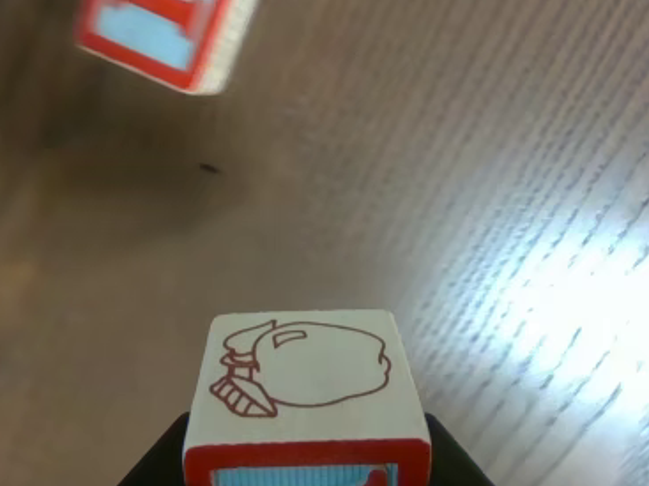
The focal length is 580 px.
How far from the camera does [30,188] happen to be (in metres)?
0.164

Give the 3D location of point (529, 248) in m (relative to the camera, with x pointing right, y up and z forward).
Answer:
(0.059, -0.002, 0.168)

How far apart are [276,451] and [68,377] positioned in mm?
134

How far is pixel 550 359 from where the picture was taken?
17.7cm

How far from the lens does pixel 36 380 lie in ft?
0.589

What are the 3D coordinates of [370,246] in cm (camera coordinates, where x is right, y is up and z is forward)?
(1.3, -0.1, 16.8)

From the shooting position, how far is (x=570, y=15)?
5.98 inches

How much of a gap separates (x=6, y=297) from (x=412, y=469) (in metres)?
0.149

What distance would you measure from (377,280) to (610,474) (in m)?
0.101

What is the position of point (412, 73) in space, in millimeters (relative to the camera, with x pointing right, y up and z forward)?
(24, 46, 156)

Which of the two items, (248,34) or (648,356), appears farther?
(648,356)

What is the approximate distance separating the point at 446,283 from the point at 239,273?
6.1cm

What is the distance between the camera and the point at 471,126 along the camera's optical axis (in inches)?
6.27

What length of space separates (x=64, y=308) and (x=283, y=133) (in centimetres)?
8.6

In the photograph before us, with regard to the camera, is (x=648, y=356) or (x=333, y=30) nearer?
(x=333, y=30)

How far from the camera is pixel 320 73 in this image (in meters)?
0.156

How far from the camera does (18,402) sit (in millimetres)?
182

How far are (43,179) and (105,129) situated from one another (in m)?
0.024

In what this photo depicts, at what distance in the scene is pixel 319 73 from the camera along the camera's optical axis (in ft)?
0.511

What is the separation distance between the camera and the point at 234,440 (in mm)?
70
